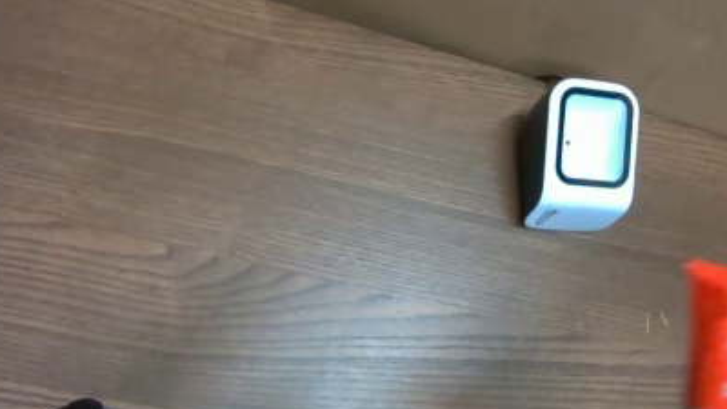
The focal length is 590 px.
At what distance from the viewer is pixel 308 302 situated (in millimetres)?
495

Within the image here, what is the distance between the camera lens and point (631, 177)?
1.681 ft

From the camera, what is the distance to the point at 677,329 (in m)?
0.546

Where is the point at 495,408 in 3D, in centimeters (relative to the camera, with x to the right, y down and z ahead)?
(11.3, 17.5, 49.2)

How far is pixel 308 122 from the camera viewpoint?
54.9 cm

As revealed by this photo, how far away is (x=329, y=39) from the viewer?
1.909ft

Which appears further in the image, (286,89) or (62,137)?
(286,89)

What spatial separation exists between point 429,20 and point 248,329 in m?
0.332

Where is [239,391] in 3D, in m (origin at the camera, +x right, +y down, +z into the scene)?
(-0.096, 0.146, 0.463)

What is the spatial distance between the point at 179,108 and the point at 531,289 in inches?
13.95

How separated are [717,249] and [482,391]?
0.305 metres

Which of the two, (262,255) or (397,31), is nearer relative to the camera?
(262,255)

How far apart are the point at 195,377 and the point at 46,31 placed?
32.2 cm

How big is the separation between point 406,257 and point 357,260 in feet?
0.145

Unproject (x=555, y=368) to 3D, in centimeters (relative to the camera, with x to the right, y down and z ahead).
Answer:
(17.3, 14.7, 51.3)

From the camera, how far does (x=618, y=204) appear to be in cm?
51.0

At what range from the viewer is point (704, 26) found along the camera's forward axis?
0.500m

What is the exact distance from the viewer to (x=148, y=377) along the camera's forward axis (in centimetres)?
45.6

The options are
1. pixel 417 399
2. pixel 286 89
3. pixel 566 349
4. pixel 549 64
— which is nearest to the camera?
pixel 417 399

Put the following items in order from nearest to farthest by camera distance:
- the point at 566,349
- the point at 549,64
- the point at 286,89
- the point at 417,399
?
the point at 417,399 → the point at 566,349 → the point at 286,89 → the point at 549,64

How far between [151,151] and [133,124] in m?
0.029

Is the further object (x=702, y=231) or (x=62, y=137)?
(x=702, y=231)

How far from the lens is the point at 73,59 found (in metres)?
0.529
